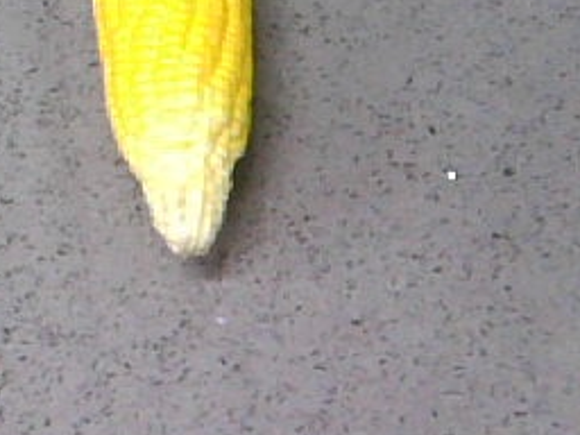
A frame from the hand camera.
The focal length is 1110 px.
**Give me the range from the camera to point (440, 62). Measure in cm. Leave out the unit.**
38

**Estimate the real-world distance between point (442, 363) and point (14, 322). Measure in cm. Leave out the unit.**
12

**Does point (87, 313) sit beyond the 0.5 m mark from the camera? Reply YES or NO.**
NO

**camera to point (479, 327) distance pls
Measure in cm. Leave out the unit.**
32

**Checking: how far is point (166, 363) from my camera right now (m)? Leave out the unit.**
0.30

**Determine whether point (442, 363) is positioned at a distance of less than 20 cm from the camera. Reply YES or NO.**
NO

